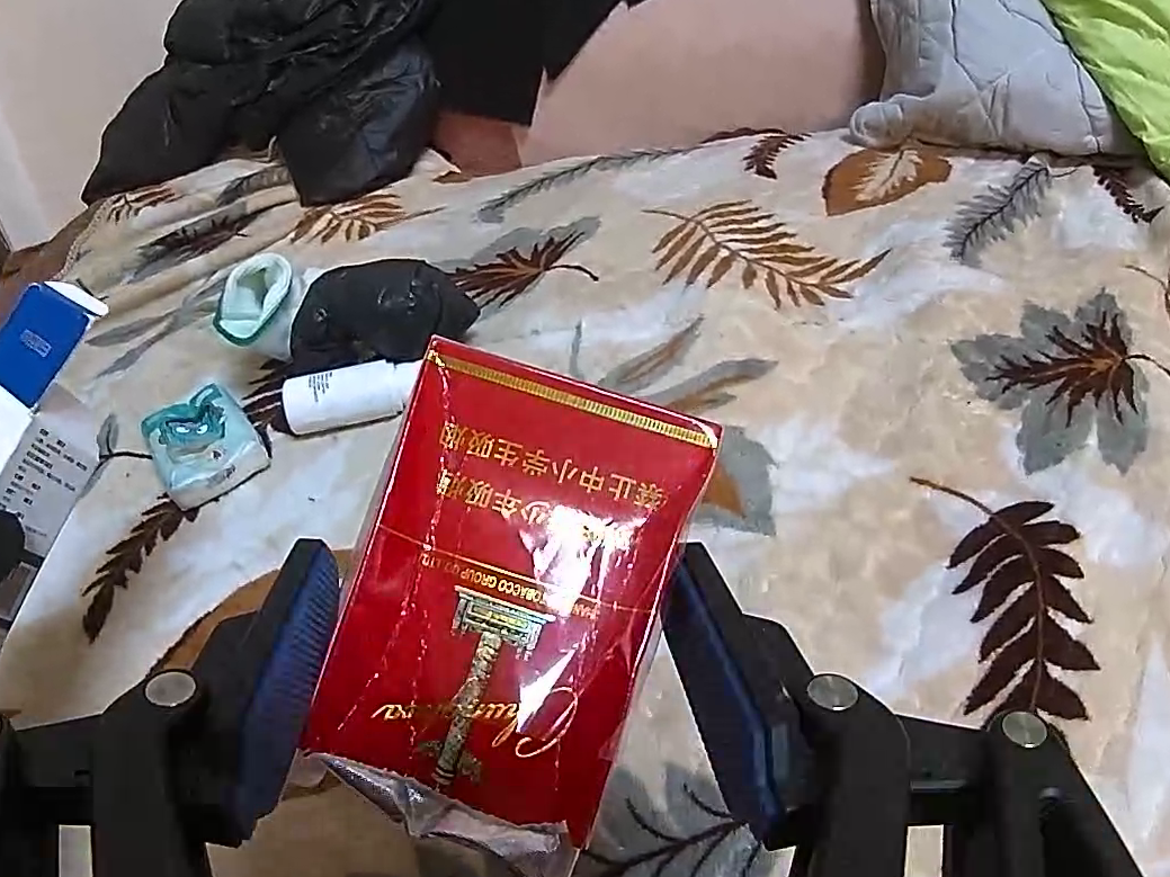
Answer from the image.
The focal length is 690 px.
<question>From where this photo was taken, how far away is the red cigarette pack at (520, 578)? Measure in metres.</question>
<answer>0.109 m</answer>
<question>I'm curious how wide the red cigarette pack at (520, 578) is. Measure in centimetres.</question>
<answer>5.0 cm</answer>
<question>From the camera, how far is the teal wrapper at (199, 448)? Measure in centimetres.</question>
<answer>33.5 cm</answer>
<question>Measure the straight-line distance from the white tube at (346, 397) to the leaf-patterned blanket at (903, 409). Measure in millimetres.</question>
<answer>273 mm</answer>
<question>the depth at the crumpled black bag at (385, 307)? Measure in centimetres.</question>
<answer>34.8 cm</answer>
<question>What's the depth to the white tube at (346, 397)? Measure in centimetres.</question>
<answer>34.8 cm</answer>
